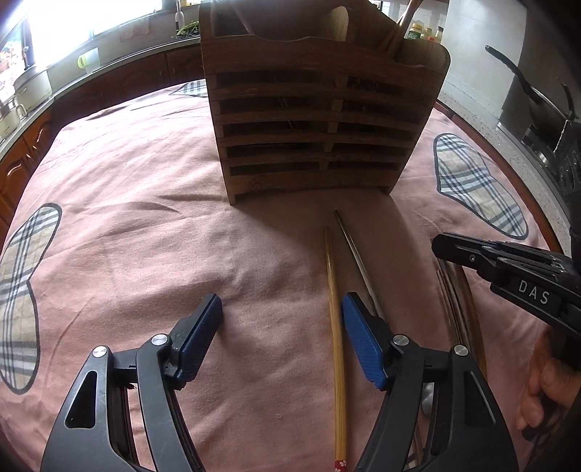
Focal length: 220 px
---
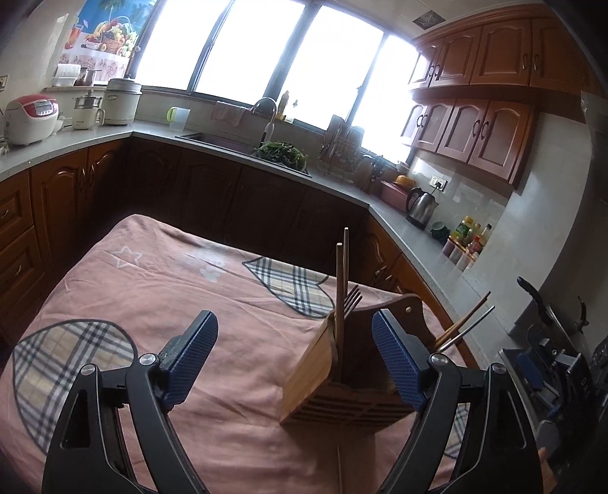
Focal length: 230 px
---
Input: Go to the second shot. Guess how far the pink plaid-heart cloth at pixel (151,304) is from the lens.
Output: Approximately 286 millimeters.
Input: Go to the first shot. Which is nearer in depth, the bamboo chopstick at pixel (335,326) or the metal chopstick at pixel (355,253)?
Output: The bamboo chopstick.
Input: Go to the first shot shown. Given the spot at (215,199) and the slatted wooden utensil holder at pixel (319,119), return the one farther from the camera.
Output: The spot at (215,199).
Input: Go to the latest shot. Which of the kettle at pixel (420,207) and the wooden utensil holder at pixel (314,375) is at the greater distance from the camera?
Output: The kettle.
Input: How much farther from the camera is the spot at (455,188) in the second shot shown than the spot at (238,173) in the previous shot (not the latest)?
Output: 1097 millimeters.
